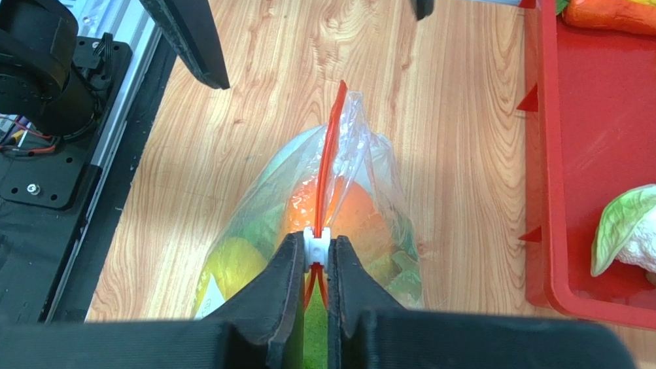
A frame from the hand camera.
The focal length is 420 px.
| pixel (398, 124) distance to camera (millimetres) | 452 |
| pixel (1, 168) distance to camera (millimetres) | 408 |
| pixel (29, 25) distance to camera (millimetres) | 314 |
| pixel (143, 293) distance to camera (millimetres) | 372 |
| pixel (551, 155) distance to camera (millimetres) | 354 |
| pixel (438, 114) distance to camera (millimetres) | 459 |
